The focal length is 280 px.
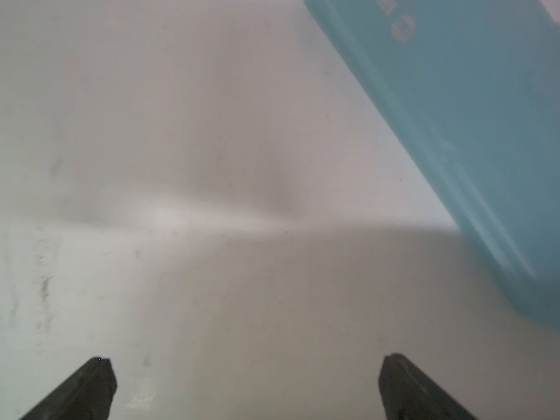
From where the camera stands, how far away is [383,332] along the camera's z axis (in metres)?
0.153

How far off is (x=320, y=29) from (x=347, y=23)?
0.014 meters

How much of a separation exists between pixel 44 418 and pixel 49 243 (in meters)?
0.094

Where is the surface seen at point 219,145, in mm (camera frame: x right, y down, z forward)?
(-30, -29, 136)

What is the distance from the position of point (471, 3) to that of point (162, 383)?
22.7 cm

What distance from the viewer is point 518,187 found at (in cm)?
14.3

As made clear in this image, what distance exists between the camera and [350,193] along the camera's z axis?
0.145 metres

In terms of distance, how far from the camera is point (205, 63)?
0.434ft

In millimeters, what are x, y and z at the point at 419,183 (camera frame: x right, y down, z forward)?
(68, -12, 149)

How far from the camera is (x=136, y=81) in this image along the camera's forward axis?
129 mm

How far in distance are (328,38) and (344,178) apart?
0.207 feet

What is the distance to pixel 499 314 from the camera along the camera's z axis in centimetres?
15.8

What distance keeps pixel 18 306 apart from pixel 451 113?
226mm

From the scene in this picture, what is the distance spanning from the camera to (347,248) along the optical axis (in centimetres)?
14.7

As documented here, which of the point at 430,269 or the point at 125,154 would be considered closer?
the point at 125,154

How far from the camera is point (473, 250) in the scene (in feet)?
0.507

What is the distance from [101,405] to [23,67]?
5.63 inches

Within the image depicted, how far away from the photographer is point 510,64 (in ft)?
0.468

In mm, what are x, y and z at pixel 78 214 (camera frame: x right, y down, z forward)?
(-99, 2, 129)

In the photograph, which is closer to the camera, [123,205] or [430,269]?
[123,205]
